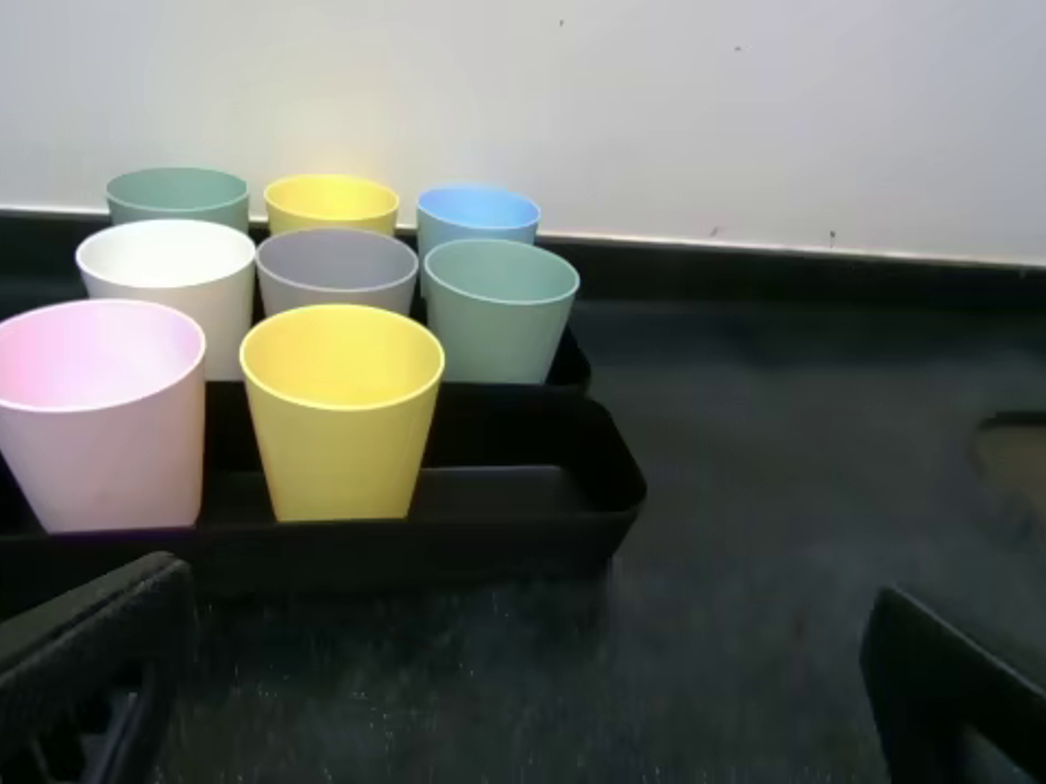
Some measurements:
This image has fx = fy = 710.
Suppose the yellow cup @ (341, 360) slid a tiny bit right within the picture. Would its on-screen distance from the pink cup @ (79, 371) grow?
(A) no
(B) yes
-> B
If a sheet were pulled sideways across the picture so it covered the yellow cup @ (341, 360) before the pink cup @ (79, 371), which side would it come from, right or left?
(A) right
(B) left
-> A
